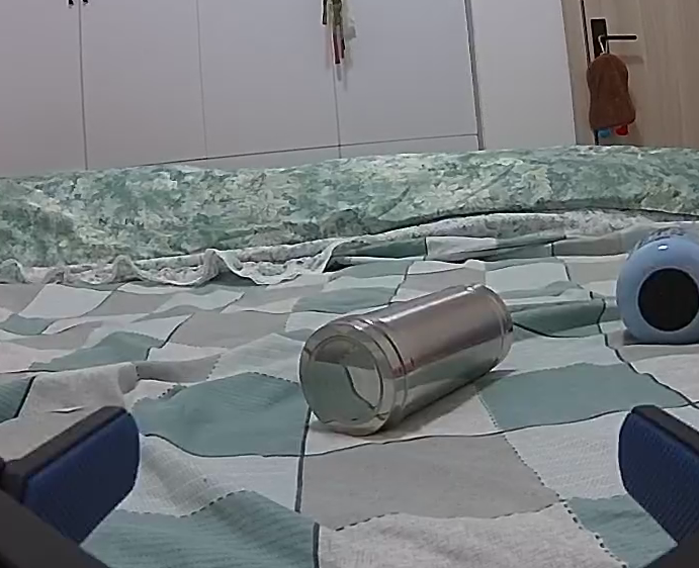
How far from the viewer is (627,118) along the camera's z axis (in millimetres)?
2237

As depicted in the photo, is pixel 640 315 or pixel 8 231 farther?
pixel 8 231

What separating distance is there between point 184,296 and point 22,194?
58.9 centimetres

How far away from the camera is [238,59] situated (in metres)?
2.375

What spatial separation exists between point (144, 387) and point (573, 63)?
2138 millimetres

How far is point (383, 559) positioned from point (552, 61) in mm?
2278

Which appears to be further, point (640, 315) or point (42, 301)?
point (42, 301)

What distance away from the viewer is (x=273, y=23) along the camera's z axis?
92.47 inches

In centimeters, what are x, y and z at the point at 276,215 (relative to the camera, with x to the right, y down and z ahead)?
(-11.9, -11.0, 122.7)

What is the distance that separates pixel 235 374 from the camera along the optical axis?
0.519 meters

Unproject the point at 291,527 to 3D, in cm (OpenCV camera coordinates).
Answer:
(-2.1, 8.7, 26.1)

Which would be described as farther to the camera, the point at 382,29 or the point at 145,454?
the point at 382,29

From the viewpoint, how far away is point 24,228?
1286 millimetres

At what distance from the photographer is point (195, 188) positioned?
137.0 centimetres

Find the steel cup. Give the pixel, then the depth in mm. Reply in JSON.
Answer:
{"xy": [406, 359], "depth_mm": 410}

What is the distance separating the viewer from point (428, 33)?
230.7 centimetres

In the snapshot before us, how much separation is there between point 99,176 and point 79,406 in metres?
1.072

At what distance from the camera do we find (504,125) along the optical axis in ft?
7.615
